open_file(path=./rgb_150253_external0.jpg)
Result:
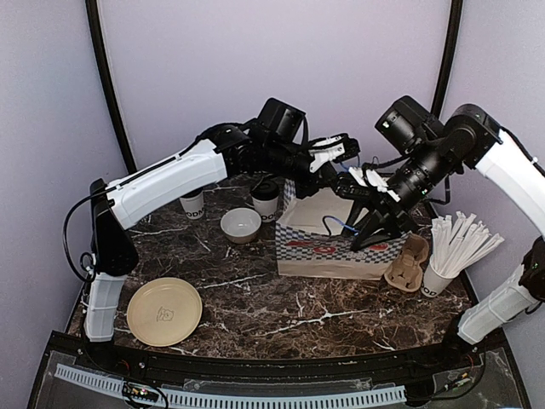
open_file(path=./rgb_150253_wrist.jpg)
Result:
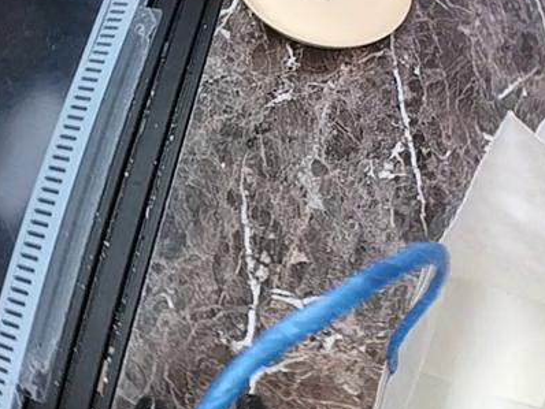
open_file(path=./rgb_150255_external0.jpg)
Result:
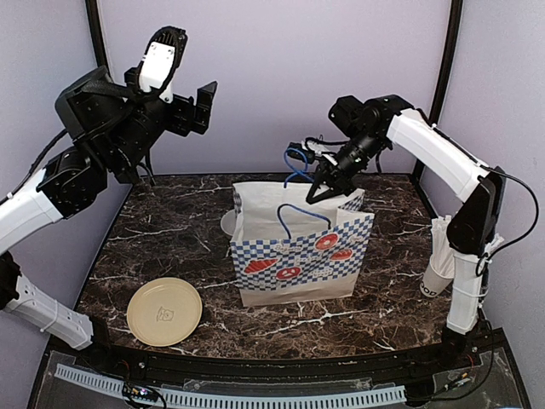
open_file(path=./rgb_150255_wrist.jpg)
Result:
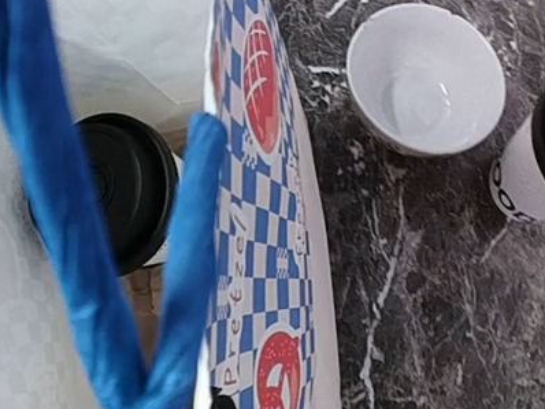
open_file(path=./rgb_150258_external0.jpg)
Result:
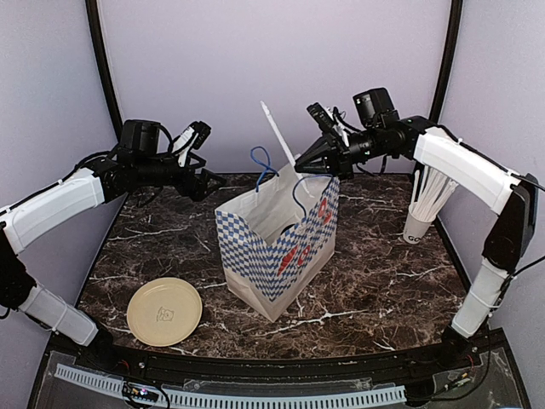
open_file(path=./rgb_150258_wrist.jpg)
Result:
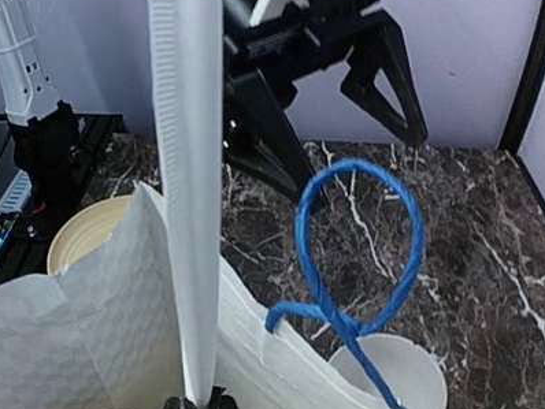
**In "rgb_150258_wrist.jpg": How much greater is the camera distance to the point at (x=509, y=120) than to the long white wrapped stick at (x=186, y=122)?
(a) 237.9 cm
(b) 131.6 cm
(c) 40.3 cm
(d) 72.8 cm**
d

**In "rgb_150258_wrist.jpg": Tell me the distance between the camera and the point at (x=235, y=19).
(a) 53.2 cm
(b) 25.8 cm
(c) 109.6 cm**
b

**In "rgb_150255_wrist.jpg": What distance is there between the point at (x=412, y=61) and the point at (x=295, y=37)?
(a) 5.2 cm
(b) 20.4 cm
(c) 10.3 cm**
c

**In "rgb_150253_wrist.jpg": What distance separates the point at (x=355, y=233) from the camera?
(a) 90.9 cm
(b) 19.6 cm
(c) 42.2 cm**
c

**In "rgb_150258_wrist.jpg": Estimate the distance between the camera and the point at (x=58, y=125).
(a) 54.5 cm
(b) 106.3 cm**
a

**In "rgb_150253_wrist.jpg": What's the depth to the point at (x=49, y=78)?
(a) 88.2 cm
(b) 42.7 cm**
b

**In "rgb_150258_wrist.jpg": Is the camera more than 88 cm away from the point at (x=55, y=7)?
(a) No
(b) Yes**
a

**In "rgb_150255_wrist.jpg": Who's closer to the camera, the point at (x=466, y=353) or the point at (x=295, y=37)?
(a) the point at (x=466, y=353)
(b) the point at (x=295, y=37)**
a

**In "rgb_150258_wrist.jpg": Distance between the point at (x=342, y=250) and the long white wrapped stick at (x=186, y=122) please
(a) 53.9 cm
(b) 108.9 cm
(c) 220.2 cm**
a

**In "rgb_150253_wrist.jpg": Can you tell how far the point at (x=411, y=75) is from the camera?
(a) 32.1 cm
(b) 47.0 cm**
b

